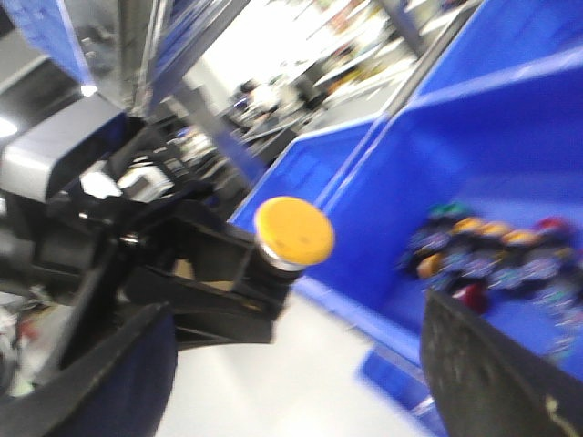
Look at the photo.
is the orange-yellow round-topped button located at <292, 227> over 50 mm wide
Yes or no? no
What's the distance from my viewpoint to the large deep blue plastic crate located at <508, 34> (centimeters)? approximately 73.5 cm
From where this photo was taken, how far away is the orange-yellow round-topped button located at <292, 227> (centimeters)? approximately 19.9 cm
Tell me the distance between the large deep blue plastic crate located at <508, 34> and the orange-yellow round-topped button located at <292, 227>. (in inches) approximately 27.8 in
